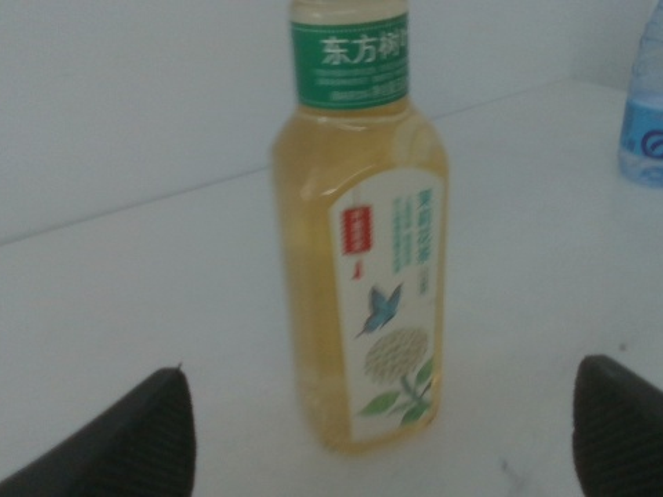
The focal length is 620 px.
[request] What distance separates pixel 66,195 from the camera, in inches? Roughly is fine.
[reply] The depth is 19in.
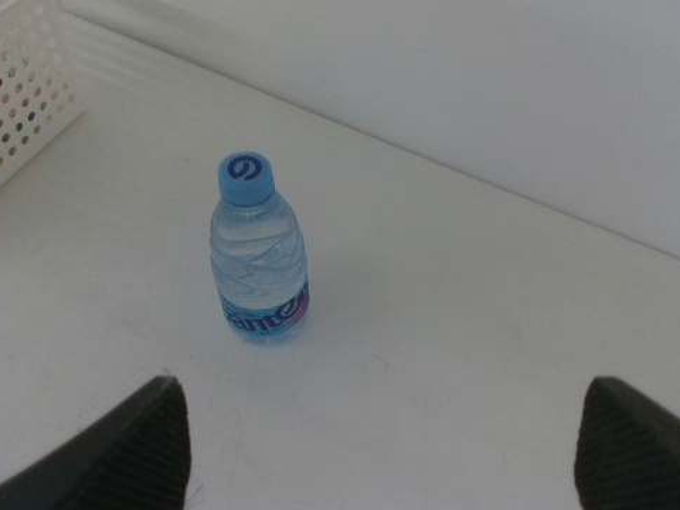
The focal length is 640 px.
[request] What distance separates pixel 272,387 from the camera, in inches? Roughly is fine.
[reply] The depth is 18in.
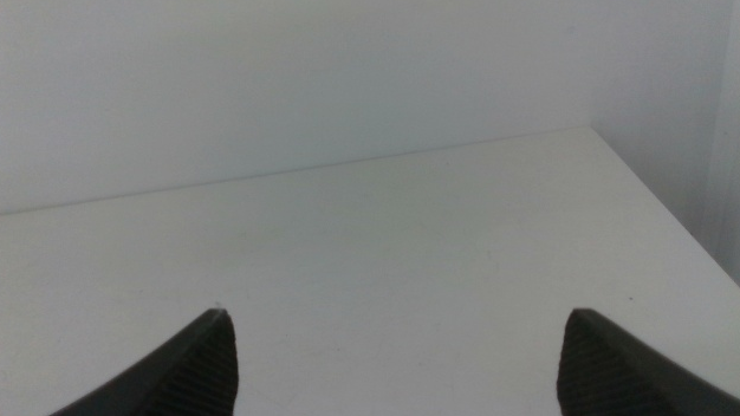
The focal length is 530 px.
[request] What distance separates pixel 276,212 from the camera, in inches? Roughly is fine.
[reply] The depth is 22in.
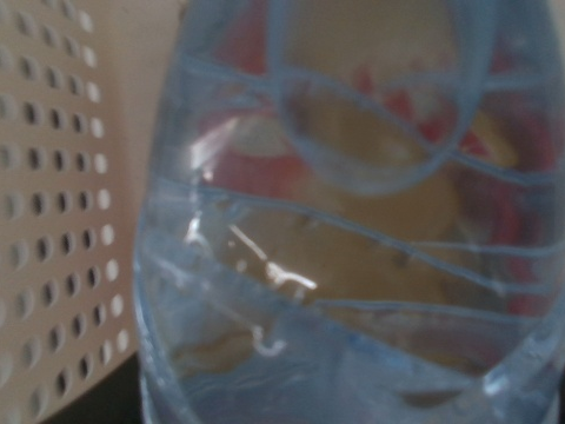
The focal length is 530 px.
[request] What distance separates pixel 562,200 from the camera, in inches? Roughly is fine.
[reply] The depth is 10in.
